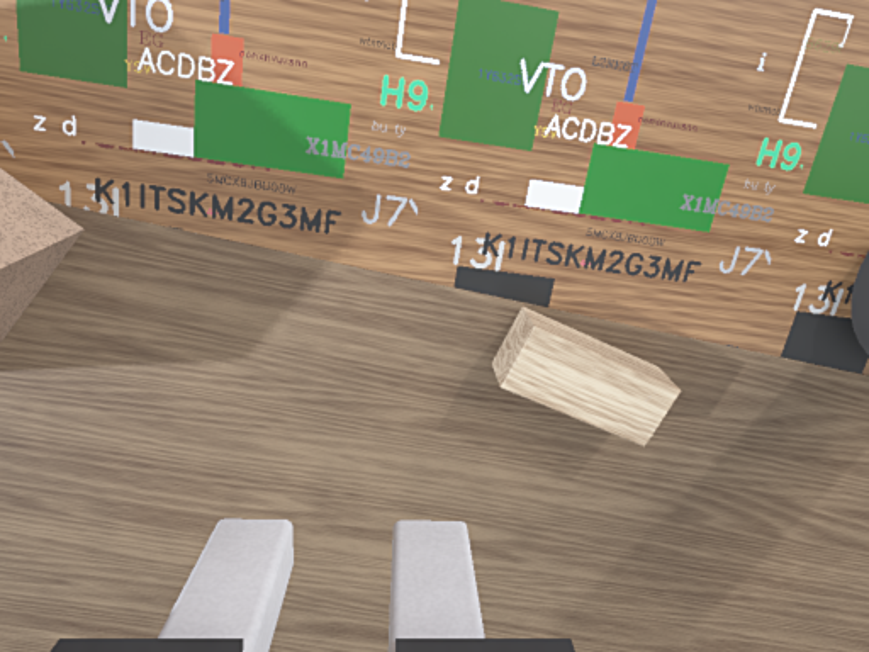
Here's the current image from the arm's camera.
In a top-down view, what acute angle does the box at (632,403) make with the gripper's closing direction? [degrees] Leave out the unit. 23
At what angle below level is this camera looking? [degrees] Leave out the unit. 69
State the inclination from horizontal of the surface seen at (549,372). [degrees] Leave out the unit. 0
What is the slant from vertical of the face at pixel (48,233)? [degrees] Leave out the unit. 0
